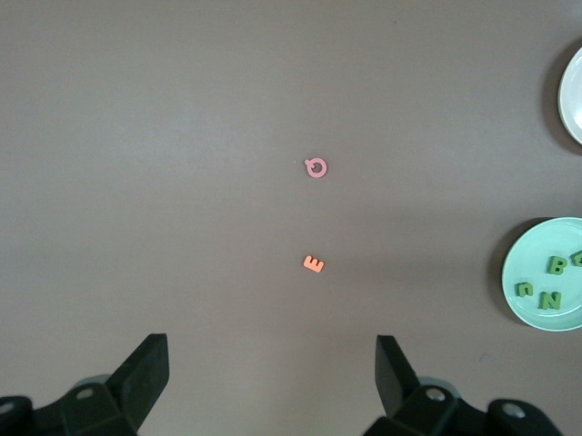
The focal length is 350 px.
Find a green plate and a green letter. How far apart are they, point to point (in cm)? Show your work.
Green plate: pixel (532, 263), depth ≈ 61.1 cm
Green letter: pixel (556, 265), depth ≈ 60.5 cm
Gap in the image plane ≈ 3.9 cm
Depth gap = 61.1 - 60.5 = 0.6 cm
Total distance = √(gap in the image plane² + depth gap²) = √(3.9² + 0.6²) = 3.9 cm
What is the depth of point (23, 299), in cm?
64.8
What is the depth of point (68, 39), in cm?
58.3
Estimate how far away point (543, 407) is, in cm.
65.1
